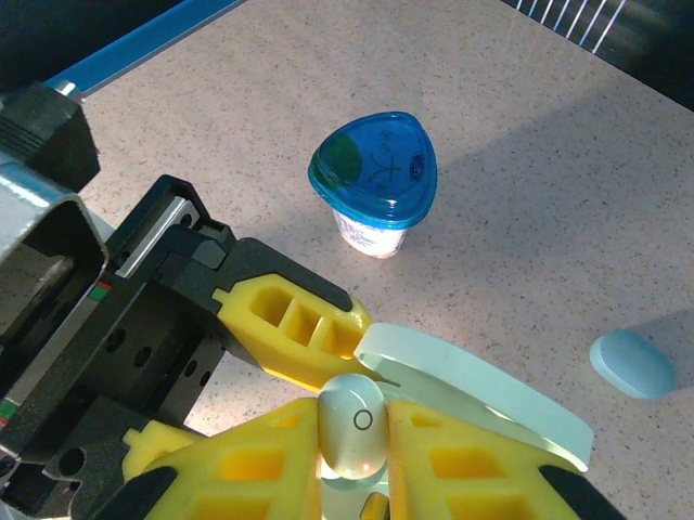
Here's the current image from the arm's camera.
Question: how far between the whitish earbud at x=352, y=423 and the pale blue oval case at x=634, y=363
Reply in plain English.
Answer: That's roughly 32.9 centimetres.

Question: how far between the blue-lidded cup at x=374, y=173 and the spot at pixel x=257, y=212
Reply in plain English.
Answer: That's roughly 15.1 centimetres.

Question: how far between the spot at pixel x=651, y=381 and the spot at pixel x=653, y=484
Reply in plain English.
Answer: That's roughly 7.6 centimetres.

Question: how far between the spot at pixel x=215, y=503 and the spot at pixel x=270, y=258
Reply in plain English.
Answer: That's roughly 7.7 centimetres.

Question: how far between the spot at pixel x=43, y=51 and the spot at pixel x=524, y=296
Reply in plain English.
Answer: That's roughly 60.9 centimetres.

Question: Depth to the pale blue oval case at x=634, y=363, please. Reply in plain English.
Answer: The pale blue oval case at x=634, y=363 sits about 32.5 centimetres away.

